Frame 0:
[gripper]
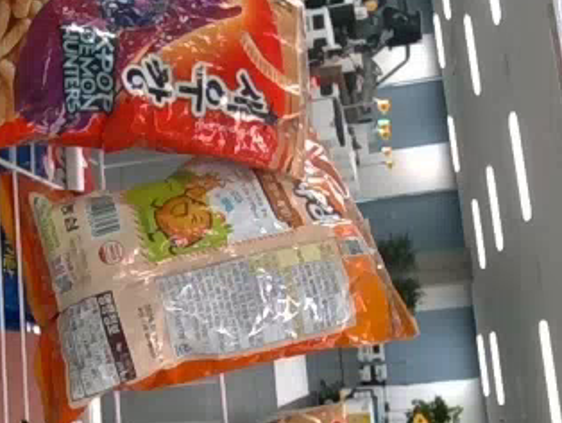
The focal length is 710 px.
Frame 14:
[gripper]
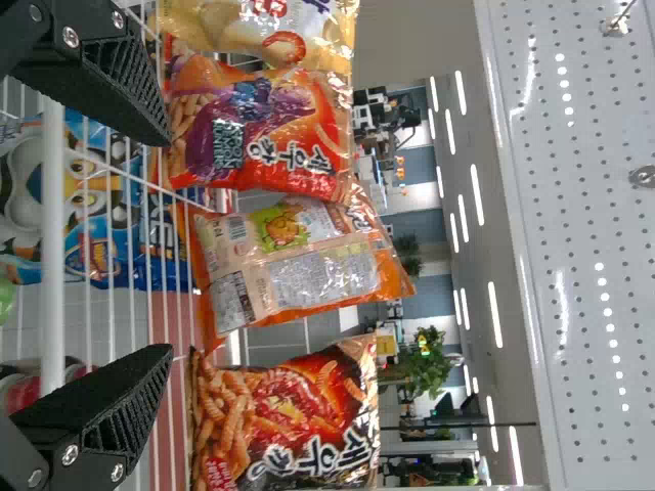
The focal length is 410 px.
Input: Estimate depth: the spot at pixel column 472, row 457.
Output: The spot at pixel column 472, row 457 sits about 3075 mm away.
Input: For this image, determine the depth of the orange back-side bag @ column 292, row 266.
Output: The camera is 407 mm from the orange back-side bag @ column 292, row 266.
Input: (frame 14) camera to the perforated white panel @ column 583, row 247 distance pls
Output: Roughly 405 mm.
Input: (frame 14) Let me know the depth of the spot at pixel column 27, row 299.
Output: Maybe 517 mm.
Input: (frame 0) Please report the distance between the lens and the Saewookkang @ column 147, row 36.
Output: 410 mm, roughly.
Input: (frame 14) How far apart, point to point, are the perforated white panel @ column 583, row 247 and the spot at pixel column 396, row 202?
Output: My estimate is 7058 mm.
